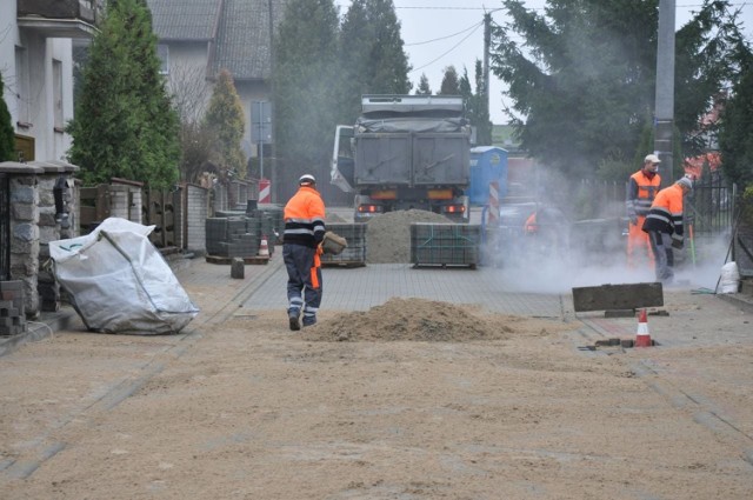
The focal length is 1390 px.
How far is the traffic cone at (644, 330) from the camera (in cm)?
1385.9
